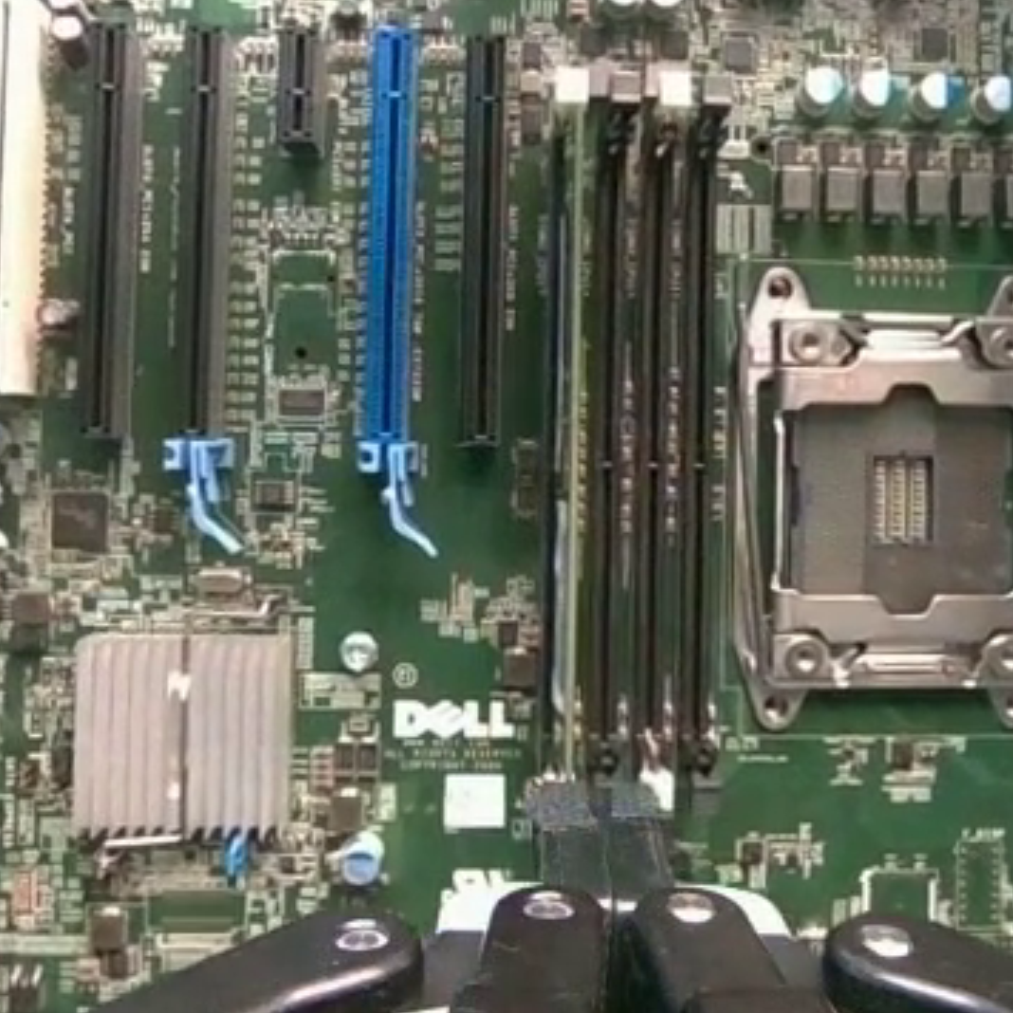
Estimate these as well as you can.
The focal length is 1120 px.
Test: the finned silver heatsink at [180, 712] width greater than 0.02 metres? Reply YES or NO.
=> YES
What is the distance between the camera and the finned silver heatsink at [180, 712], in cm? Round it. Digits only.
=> 24
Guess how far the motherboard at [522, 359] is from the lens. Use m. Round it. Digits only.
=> 0.25
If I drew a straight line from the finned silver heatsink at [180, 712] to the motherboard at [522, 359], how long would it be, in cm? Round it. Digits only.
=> 11
